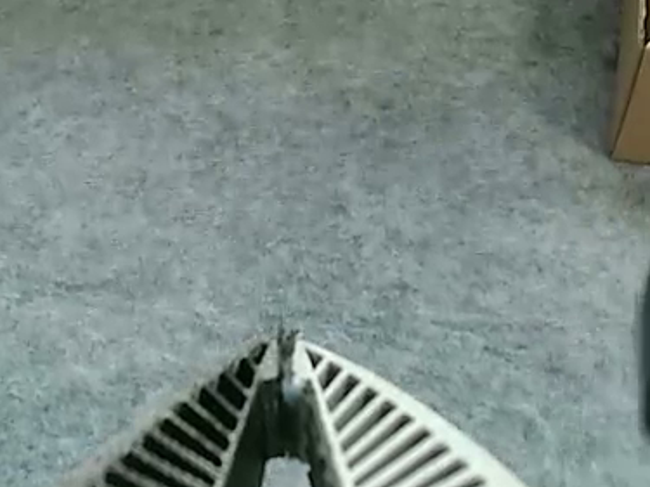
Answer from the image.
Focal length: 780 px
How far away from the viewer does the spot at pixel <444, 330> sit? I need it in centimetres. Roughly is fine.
The spot at pixel <444, 330> appears at a camera distance of 24 cm.

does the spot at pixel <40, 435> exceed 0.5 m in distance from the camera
No.

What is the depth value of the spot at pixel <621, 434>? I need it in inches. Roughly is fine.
In this image, the depth of the spot at pixel <621, 434> is roughly 9 in.

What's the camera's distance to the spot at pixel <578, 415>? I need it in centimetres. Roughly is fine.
Relative to the camera, the spot at pixel <578, 415> sits at a depth of 22 cm.

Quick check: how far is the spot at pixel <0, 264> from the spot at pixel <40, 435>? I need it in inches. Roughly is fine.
In the real scene, the spot at pixel <0, 264> and the spot at pixel <40, 435> are separated by 3 in, point to point.

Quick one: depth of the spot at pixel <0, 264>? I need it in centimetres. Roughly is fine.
In camera coordinates, the spot at pixel <0, 264> has a depth of 27 cm.

